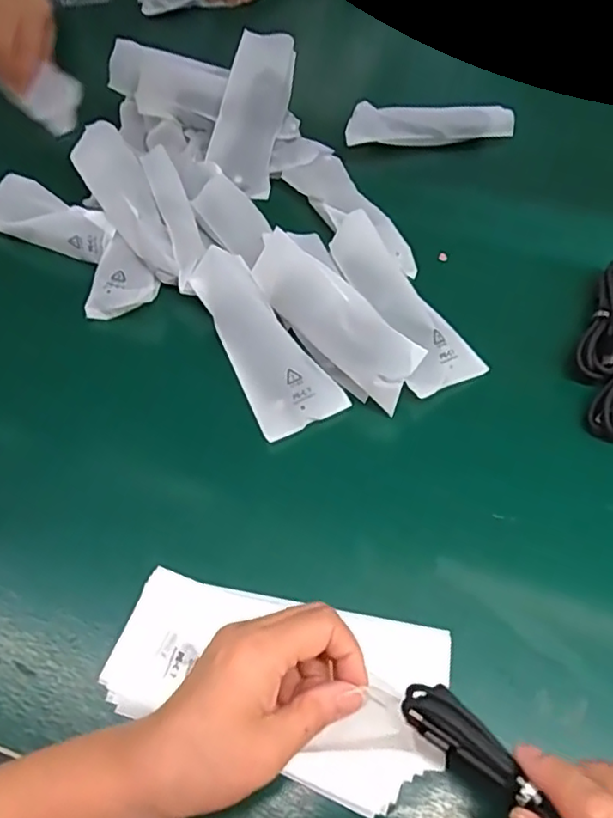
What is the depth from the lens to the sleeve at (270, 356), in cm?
45.4
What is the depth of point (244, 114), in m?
0.550
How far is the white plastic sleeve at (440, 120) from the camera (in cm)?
58.2
